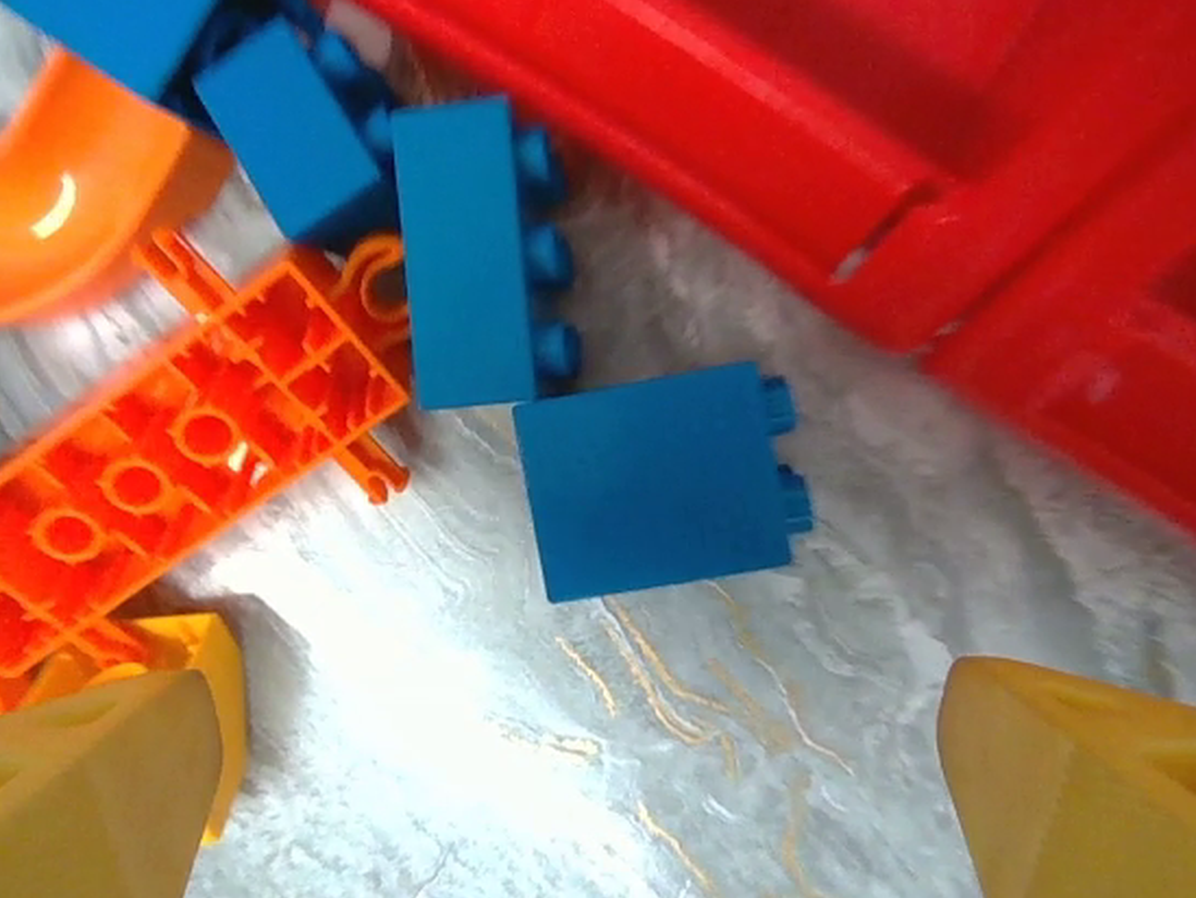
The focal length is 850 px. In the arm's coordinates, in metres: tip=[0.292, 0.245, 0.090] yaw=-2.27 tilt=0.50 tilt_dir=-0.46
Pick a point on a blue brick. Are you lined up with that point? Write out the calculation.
Blue brick: pixel (656, 482)
Spot straight below the gripper: (625, 586)
Gap right in the picture ≈ 0.008 m
Gap up in the picture ≈ 0.022 m
Picture right, in the arm's axes = (cos(yaw), sin(yaw)) = (cos(-2.27), sin(-2.27)) = (-0.644, -0.765)
Picture up, in the arm's axes = (-sin(yaw), cos(yaw)) = (0.765, -0.644)
Move = gap right · picture right + gap up · picture up = 0.008 · (-0.644, -0.765) + 0.022 · (0.765, -0.644) = (0.012, -0.020) m
Target = tip + move = (0.292, 0.245) + (0.012, -0.020) = (0.304, 0.225) m
Distance to move = √(0.012² + (-0.020)²) = 0.023 m
Lined up (within 0.02 m)? 0.023 ≥ 0.02, so no
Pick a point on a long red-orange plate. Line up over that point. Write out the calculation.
Long red-orange plate: pixel (133, 493)
Spot straight below the gripper: (625, 586)
Gap right in the picture ≈ -0.083 m
Gap up in the picture ≈ 0.020 m
Picture right, in the arm's axes = (cos(yaw), sin(yaw)) = (cos(-2.27), sin(-2.27)) = (-0.644, -0.765)
Picture up, in the arm's axes = (-sin(yaw), cos(yaw)) = (0.765, -0.644)
Move = gap right · picture right + gap up · picture up = -0.083 · (-0.644, -0.765) + 0.020 · (0.765, -0.644) = (0.069, 0.051) m
Target = tip + move = (0.292, 0.245) + (0.069, 0.051) = (0.361, 0.296) m
Distance to move = √(0.069² + 0.051²) = 0.086 m
Already lined up (within 0.02 m)? 0.086 ≥ 0.02, so no
